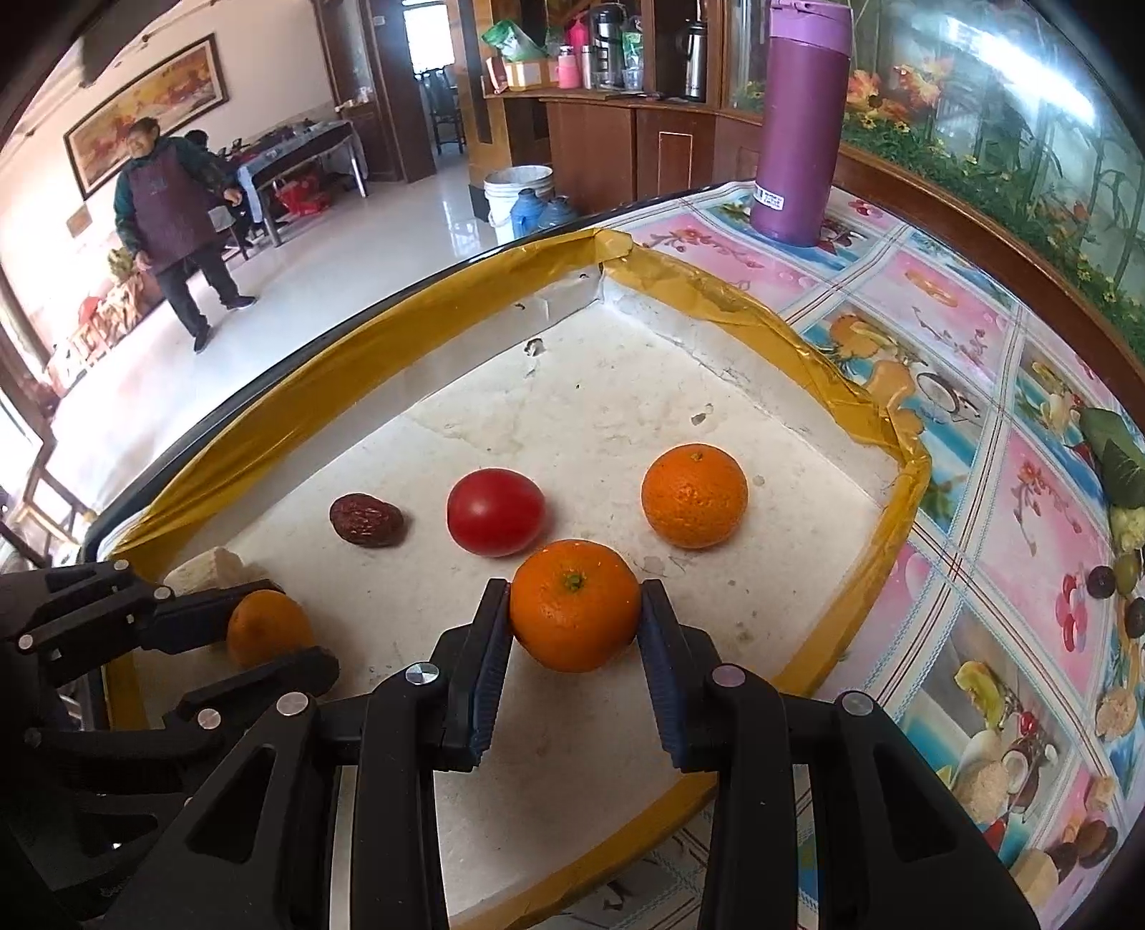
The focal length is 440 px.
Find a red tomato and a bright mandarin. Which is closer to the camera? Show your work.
Red tomato: pixel (496, 512), depth ≈ 13.6 cm
Bright mandarin: pixel (575, 605), depth ≈ 10.1 cm
Depths: 10.1 < 13.6
Closer to the camera: bright mandarin
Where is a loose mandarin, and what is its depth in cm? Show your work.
Location: (695, 496)
Opposite edges: (640, 496), (748, 496)
Size in the image = 748 - 640 = 108 px
Actual size ≈ 3.5 cm
Distance from the camera = focal length × actual size / size in the image = 440 × 3.5 / 108 = 14.3 cm
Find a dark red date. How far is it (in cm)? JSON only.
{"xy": [367, 521], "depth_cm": 14.9}
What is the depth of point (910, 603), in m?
0.127
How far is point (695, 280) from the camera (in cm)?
17.1
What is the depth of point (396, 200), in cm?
253.6
